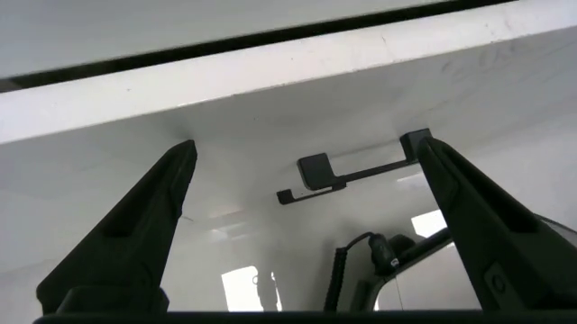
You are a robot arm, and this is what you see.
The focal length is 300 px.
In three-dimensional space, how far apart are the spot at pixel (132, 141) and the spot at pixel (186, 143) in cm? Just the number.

2.0

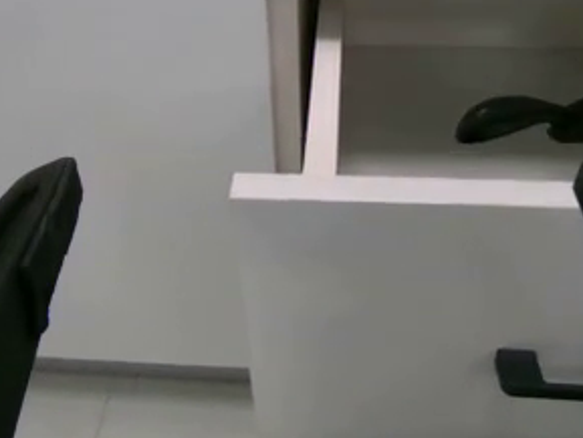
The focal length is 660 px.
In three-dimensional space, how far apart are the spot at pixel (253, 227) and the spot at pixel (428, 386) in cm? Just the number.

15.5

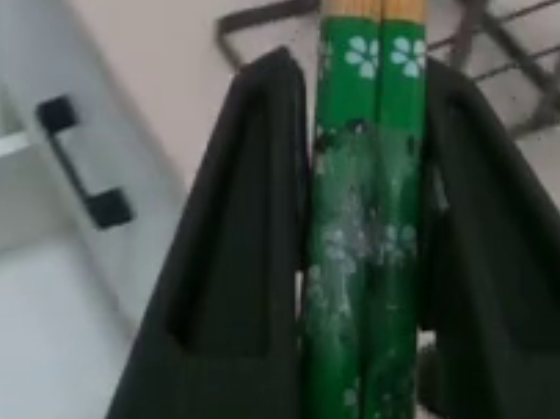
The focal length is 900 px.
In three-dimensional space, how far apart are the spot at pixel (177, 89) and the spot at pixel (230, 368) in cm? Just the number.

35.3

